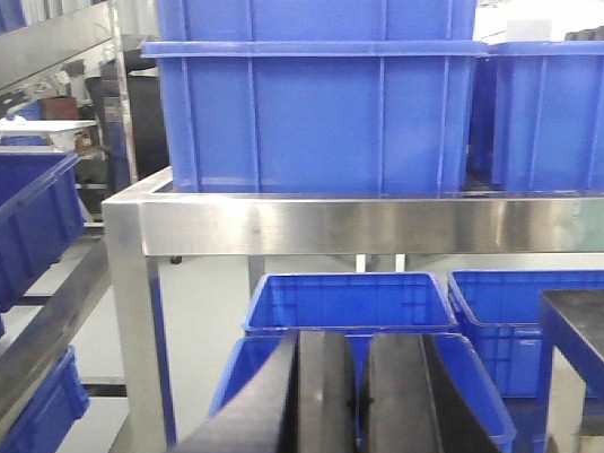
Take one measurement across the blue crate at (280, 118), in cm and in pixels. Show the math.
Actual span ≈ 32.5 cm
Edges: (165, 118), (469, 118)
Span in the image = 469 − 165 = 304 px
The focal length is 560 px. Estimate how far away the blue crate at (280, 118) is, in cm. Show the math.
Distance from the camera = focal length × actual span ÷ span in the image = 560 × 32.5 ÷ 304 = 59.9 cm
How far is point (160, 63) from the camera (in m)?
0.580
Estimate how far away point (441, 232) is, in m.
0.581
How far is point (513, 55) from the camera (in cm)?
59.1
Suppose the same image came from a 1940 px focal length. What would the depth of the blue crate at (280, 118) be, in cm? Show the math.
Distance from the camera = focal length × actual span ÷ span in the image = 1940 × 32.5 ÷ 304 = 207.4 cm
